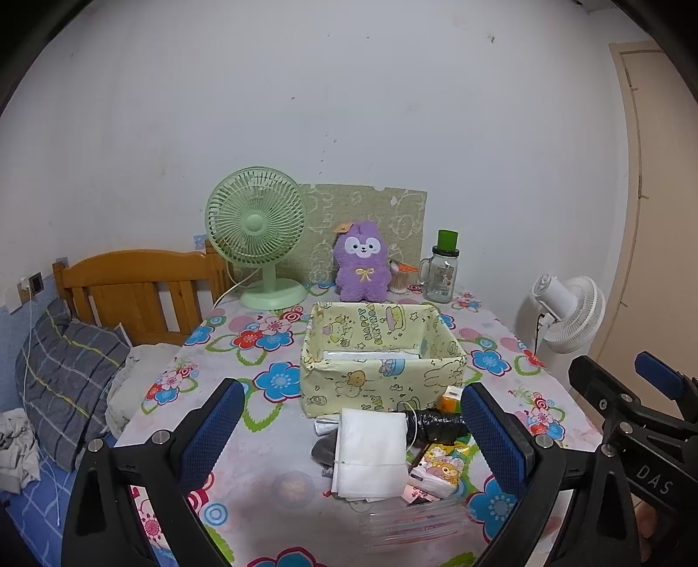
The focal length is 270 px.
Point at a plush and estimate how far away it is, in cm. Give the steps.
Pixel: (364, 276)
Opposite edges: (337, 264), (387, 260)
Size in the image = √((387 − 337)² + (264 − 260)²) = 50 px
Actual size ≈ 12.8 cm
Distance from the camera = focal length × actual size / size in the image = 270 × 12.8 / 50 = 69.1 cm
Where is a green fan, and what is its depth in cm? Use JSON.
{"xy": [255, 209], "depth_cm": 48.3}
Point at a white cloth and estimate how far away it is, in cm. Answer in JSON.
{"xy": [371, 439], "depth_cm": 22.9}
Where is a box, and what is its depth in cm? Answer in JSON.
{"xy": [388, 382], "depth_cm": 29.9}
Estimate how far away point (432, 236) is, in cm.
76.2
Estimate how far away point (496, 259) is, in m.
0.803
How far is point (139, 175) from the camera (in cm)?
58.7
